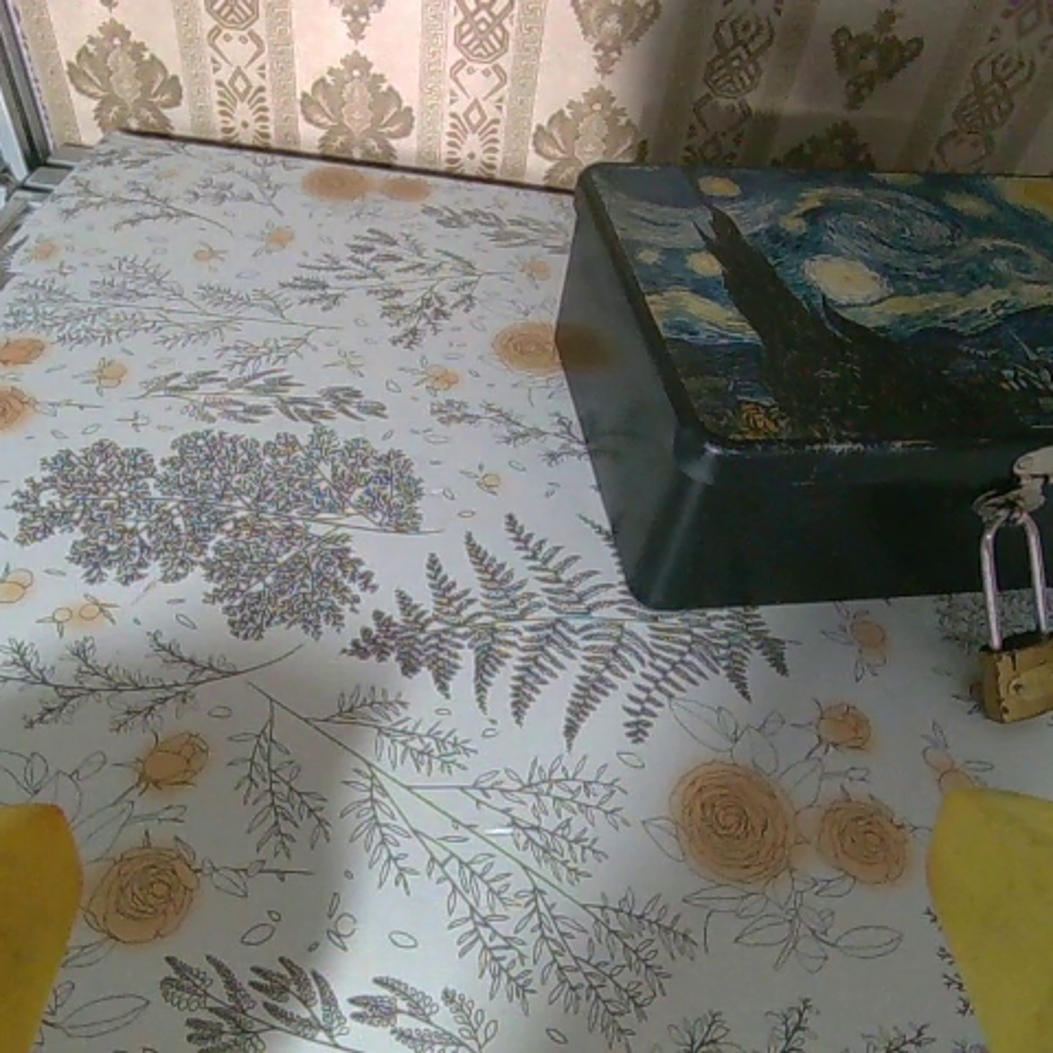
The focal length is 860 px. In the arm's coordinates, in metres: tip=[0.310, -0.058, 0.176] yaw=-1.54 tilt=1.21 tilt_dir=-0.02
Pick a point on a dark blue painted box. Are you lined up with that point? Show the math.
Dark blue painted box: pixel (874, 330)
Where the gripper would land if lowered straight down: below the image
Error right in the image ≈ 0.146 m
Error up in the image ≈ 0.218 m
Image right, in the arm's axes = (cos(yaw), sin(yaw)) = (cos(-1.54), sin(-1.54)) = (0.031, -1.000)
Image up, in the arm's axes = (-sin(yaw), cos(yaw)) = (1.000, 0.031)
Move = error right × image right + error up × image up = 0.146 × (0.031, -1.000) + 0.218 × (1.000, 0.031) = (0.223, -0.139) m
Goal = tip + move = (0.310, -0.058) + (0.223, -0.139) = (0.533, -0.197) m
Length of the move = √(0.223² + (-0.139)²) = 0.263 m
Lined up (within 0.02 m)? 0.263 ≥ 0.02, so no
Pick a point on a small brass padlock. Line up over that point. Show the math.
Small brass padlock: pixel (1021, 670)
Where the gripper would land if lowered straight down: below the image
Error right in the image ≈ 0.197 m
Error up in the image ≈ 0.123 m
Image right, in the arm's axes = (cos(yaw), sin(yaw)) = (cos(-1.54), sin(-1.54)) = (0.031, -1.000)
Image up, in the arm's axes = (-sin(yaw), cos(yaw)) = (1.000, 0.031)
Move = error right × image right + error up × image up = 0.197 × (0.031, -1.000) + 0.123 × (1.000, 0.031) = (0.129, -0.193) m
Goal = tip + move = (0.310, -0.058) + (0.129, -0.193) = (0.439, -0.251) m
Length of the move = √(0.129² + (-0.193)²) = 0.232 m
Lined up before moving (within 0.02 m)? 0.232 ≥ 0.02, so no
